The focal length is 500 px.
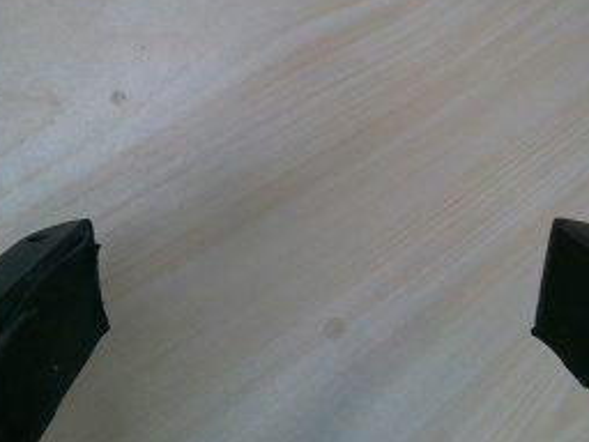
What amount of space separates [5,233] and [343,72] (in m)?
0.100

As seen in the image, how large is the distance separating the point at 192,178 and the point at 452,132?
3.47 inches

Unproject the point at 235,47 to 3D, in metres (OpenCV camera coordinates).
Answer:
(-0.016, -0.047, 0.133)

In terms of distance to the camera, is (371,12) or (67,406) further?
(371,12)

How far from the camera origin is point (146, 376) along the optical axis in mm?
119

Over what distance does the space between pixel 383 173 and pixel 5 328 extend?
0.370 ft

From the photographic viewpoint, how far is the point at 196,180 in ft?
0.415

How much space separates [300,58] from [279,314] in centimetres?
7.2

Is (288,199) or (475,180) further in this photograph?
(475,180)

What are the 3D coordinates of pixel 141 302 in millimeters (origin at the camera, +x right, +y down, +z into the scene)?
(-37, 20, 119)

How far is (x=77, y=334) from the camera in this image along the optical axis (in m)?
0.083

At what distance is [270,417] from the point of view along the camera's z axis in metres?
0.133

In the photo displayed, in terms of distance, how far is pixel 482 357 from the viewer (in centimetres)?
16.5

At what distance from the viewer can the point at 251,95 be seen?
0.134 m

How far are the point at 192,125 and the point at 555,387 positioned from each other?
153 mm

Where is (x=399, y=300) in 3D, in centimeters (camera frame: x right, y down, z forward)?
(3.1, 2.4, 15.2)

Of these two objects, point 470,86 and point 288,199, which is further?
point 470,86

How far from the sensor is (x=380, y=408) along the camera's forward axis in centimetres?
14.8

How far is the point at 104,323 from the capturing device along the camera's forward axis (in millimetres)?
108

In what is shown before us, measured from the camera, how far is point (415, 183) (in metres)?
0.157

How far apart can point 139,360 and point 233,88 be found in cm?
7.3

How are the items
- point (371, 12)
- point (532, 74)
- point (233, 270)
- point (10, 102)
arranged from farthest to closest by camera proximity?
point (532, 74), point (371, 12), point (233, 270), point (10, 102)

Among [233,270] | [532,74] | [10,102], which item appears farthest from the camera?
[532,74]
